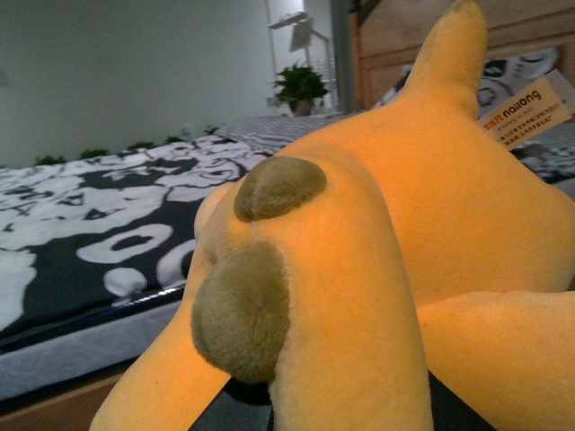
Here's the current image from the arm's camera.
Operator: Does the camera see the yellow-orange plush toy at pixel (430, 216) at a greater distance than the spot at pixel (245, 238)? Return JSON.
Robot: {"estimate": true}
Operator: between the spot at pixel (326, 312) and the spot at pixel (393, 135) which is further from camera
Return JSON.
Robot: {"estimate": "spot at pixel (393, 135)"}
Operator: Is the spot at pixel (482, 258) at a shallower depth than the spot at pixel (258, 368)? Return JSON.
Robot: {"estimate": false}
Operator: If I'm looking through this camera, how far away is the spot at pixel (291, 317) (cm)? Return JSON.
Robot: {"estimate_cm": 6.1}
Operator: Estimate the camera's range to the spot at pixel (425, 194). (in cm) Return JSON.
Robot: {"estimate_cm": 11.5}
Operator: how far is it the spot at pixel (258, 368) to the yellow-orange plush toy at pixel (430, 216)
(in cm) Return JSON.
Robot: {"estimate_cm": 7.9}
